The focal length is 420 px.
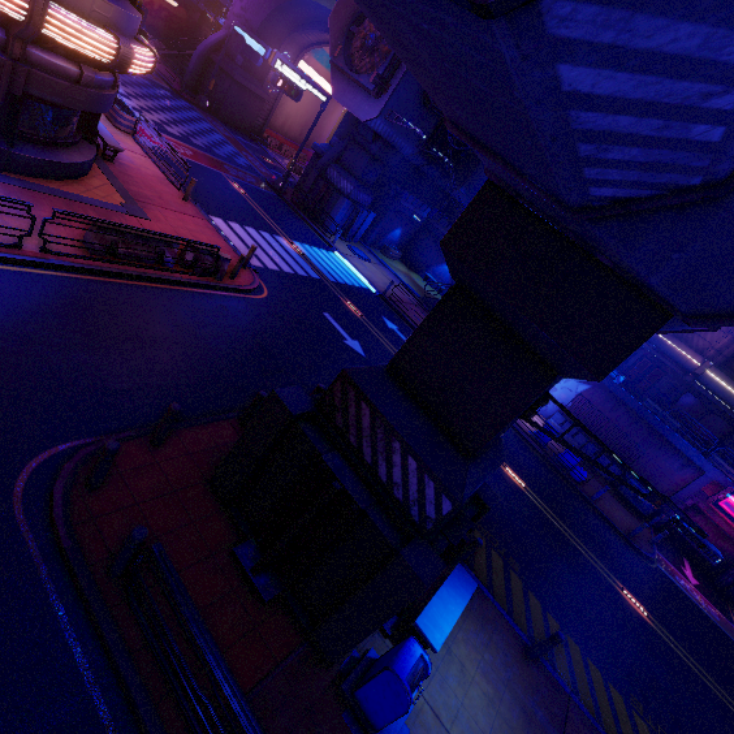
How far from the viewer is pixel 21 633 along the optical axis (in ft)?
17.3

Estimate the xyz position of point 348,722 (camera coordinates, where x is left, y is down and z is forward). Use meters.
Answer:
(0.30, 5.63, 6.54)

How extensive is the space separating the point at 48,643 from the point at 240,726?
108 inches

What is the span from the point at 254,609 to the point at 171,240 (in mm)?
11053

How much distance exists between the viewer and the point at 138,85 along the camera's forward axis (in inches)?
1199

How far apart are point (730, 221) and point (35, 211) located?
1507 centimetres

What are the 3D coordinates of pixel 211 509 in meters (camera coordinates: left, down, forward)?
(2.97, 2.72, 7.96)

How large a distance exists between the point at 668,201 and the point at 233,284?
14.3 m

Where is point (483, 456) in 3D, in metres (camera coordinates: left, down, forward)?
(-2.04, 1.56, 7.26)

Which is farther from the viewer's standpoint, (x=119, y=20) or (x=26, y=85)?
(x=119, y=20)

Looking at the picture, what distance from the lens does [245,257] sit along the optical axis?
1526 cm

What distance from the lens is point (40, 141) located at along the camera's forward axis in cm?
1289

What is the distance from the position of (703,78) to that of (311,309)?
17.2 m

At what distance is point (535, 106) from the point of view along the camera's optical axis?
6.90ft

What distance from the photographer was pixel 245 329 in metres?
14.0

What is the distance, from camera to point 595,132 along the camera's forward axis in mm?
2381

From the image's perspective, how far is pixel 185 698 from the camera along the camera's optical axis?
18.4ft

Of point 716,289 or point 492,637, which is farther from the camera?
point 492,637

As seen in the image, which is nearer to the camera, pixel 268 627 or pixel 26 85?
pixel 268 627

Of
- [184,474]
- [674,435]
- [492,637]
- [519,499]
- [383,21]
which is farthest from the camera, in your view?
[674,435]

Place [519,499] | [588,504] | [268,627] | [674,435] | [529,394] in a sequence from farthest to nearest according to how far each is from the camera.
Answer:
[674,435] > [588,504] > [519,499] > [268,627] > [529,394]

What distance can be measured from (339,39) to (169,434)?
1111 inches

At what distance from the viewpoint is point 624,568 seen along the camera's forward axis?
58.4 ft
